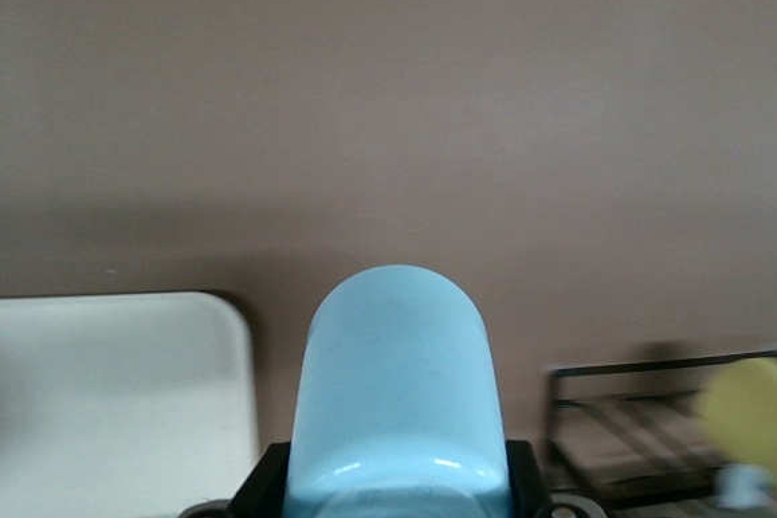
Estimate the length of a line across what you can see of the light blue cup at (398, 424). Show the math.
Physical size ≈ 5.2 cm
Edge pixels: (294, 424), (501, 424)
Size in pixels = 501 − 294 = 207 px
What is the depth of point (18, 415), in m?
0.332
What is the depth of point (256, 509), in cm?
12.4
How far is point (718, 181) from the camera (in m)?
0.405
